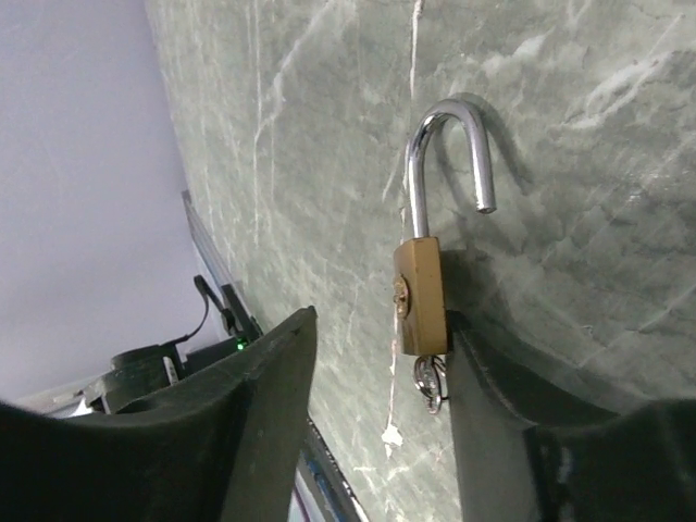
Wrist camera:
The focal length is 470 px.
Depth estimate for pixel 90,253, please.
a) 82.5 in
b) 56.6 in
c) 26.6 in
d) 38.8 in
c)
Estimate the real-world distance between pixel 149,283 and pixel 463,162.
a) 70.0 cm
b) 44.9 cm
a)
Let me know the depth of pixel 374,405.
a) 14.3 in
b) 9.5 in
b)
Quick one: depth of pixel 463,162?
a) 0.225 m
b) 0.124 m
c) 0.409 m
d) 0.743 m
b)
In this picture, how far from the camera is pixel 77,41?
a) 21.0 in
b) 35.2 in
a)
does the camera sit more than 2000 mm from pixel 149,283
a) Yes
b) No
b)
